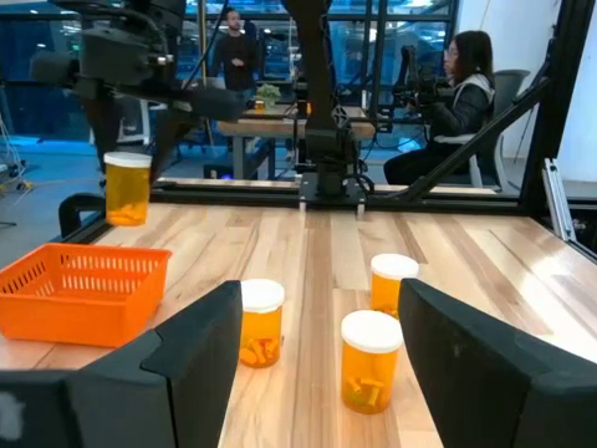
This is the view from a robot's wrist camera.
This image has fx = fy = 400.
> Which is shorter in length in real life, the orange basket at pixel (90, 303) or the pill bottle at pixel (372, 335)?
pill bottle
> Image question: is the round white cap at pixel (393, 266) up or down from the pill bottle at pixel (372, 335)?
up
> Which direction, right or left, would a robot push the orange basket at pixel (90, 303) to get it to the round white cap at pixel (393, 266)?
right
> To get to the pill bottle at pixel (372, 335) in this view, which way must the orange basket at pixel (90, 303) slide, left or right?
right
